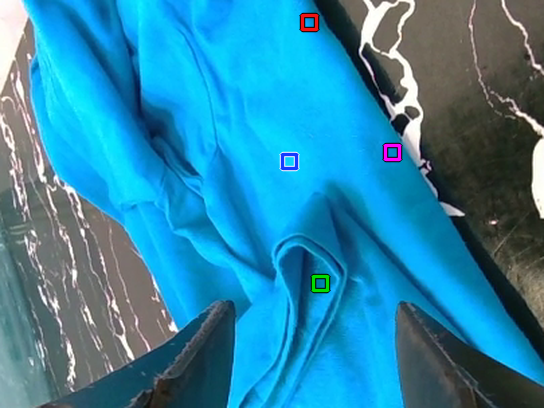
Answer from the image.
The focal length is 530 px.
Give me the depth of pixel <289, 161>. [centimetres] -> Roughly 22.3 cm from the viewpoint.
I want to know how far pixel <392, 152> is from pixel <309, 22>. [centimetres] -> Around 6.0 cm.
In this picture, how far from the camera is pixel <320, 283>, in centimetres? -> Somewhere near 19.2 cm.
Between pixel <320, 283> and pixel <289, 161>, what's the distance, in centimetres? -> ~5.7 cm
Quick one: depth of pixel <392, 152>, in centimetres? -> About 18.3 cm.
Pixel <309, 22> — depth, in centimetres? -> It's roughly 20.2 cm from the lens.
